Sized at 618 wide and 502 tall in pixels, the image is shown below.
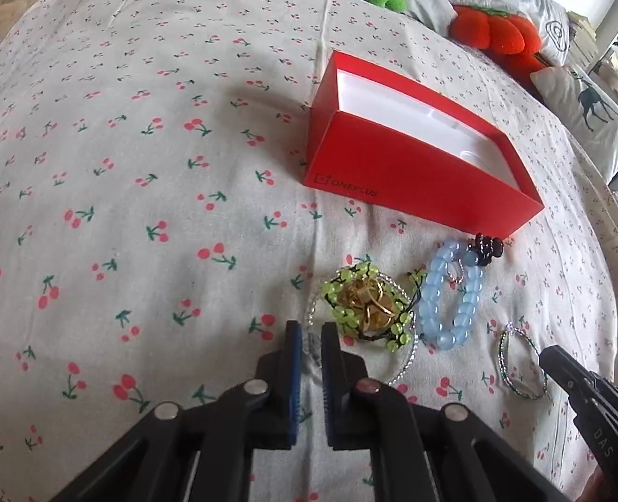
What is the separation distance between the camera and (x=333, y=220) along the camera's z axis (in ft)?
0.537

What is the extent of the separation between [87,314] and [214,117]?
0.140 meters

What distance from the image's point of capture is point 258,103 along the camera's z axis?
189 mm

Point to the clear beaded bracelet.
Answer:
[404, 367]

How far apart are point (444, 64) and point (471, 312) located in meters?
0.394

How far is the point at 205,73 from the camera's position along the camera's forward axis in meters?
0.191

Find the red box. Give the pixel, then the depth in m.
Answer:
(415,170), 0.154 m

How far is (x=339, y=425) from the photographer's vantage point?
6.6cm

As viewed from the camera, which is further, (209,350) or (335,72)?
(335,72)

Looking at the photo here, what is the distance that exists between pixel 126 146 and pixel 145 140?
0.041ft

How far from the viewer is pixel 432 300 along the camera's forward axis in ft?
0.522

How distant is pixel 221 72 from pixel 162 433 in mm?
242

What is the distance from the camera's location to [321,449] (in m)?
0.101

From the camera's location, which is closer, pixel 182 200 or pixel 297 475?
pixel 297 475

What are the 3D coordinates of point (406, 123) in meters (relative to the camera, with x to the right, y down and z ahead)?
(0.071, -0.093, 0.186)

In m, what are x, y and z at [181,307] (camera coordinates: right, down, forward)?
(-0.056, 0.024, 0.116)

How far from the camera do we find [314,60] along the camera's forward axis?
0.806 ft

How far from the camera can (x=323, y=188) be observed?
0.566ft

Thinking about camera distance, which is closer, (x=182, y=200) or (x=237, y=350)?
(x=237, y=350)
